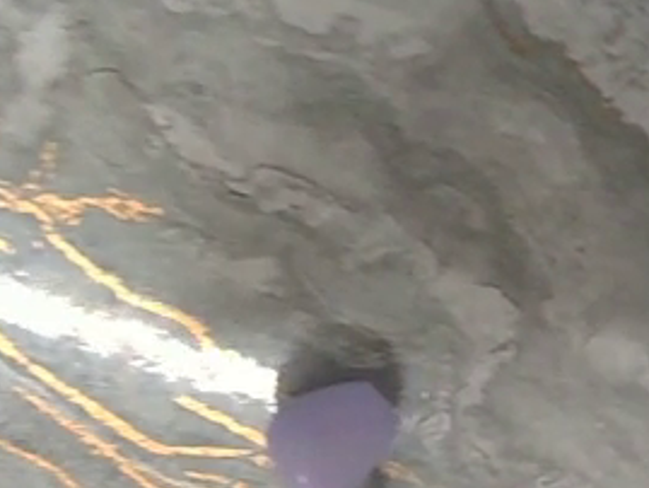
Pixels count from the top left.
Input: please estimate depth for the point at <269, 194>
Measure in metres.
Output: 0.114m
Input: Distance of the point at <22, 467> from the lens? Measure in metres.
Output: 0.129m
Input: Depth of the point at <401, 390> from the viewer? Measure in metres.
Output: 0.123m
Input: How far would I have to move to get from the point at <22, 467> to the point at <401, 390> in a straight line? Measure in metres.
Output: 0.052m
